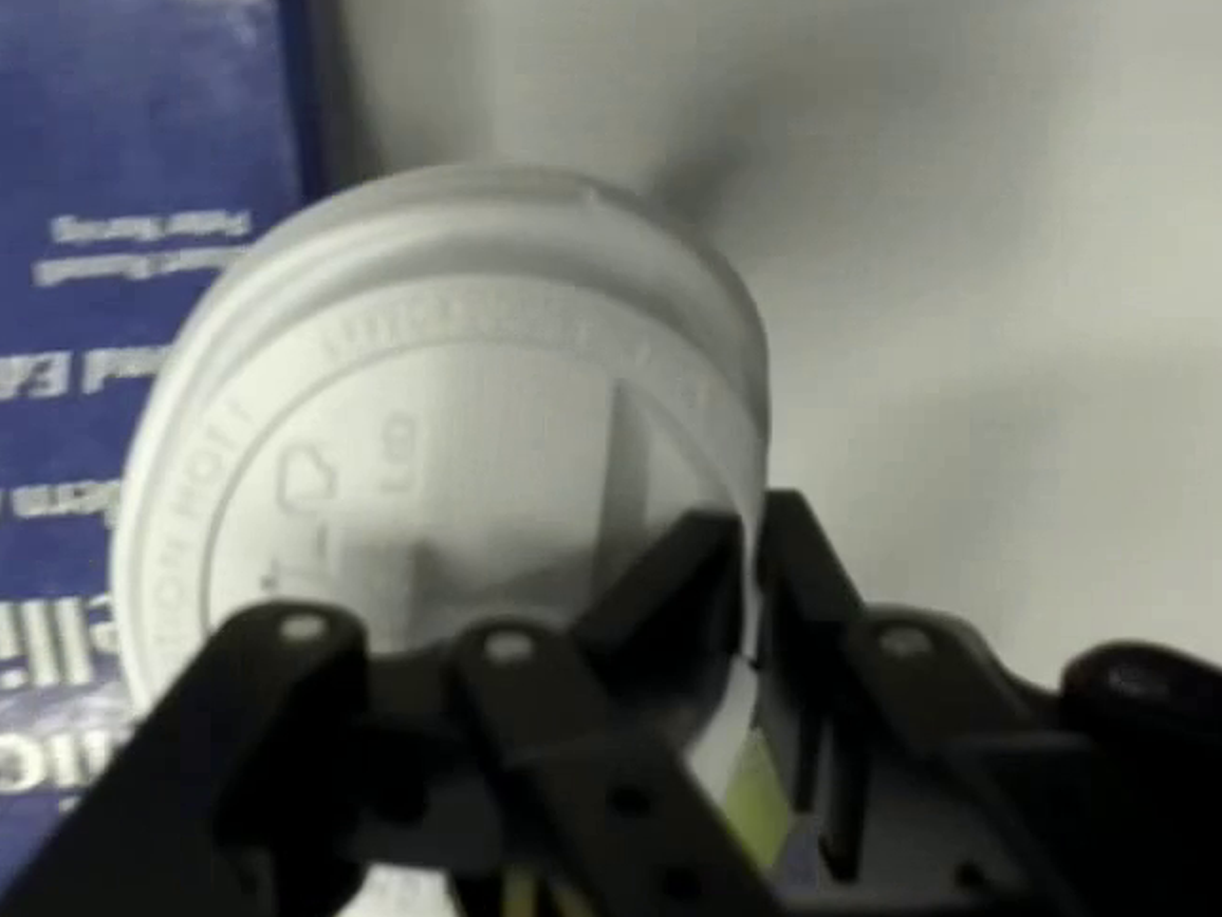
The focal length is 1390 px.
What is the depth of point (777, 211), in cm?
26.6
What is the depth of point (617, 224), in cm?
16.5
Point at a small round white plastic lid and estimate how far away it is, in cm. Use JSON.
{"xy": [458, 397], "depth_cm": 15.8}
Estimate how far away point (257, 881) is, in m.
0.099
